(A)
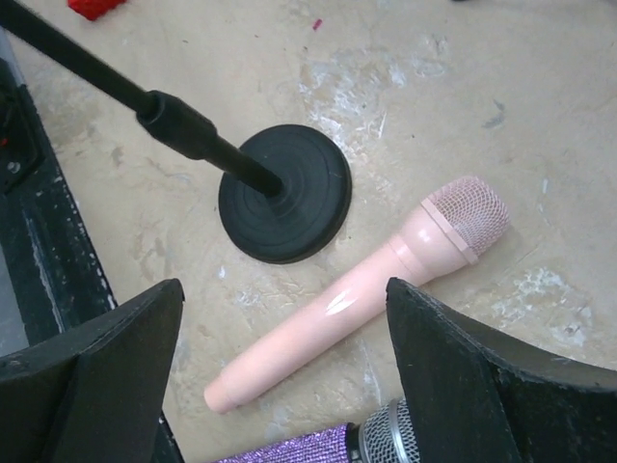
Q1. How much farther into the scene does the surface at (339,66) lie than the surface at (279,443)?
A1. Approximately 6.9 centimeters

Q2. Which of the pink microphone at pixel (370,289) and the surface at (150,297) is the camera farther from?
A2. The pink microphone at pixel (370,289)

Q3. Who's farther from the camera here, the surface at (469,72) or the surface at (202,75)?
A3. The surface at (202,75)

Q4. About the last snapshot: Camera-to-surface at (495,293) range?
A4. Approximately 26.1 centimeters

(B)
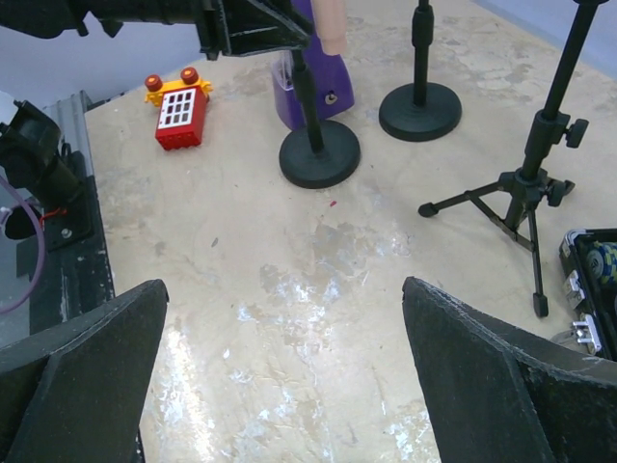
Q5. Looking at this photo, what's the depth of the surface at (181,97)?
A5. Approximately 65.8 centimeters

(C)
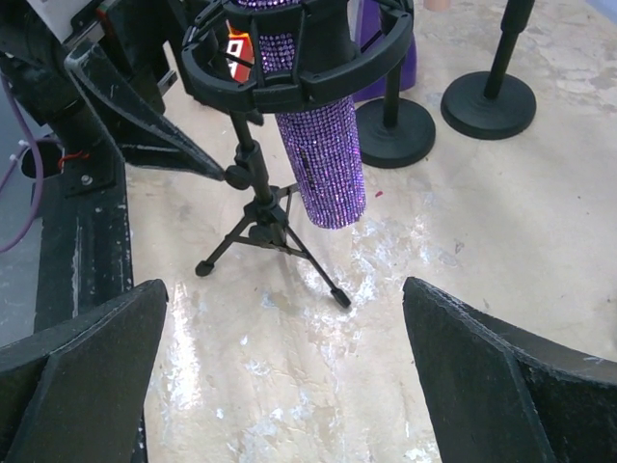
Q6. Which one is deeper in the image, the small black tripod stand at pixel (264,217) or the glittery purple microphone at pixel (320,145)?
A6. The small black tripod stand

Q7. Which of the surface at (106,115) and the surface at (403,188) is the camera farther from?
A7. The surface at (403,188)

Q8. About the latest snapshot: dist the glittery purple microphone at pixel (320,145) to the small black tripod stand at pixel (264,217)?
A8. Approximately 18.4 centimeters

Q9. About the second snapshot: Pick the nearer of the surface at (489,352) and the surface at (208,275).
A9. The surface at (489,352)

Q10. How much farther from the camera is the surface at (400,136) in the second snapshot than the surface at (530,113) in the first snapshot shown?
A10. 29.8 centimeters

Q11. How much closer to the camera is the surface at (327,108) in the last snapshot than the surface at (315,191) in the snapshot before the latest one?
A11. 36.6 centimeters

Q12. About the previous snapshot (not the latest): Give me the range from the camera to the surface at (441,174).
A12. Approximately 52.8 centimeters

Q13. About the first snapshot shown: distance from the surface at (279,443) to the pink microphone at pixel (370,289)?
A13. Approximately 11.7 centimeters

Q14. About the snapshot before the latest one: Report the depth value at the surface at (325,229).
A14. Approximately 51.1 centimeters

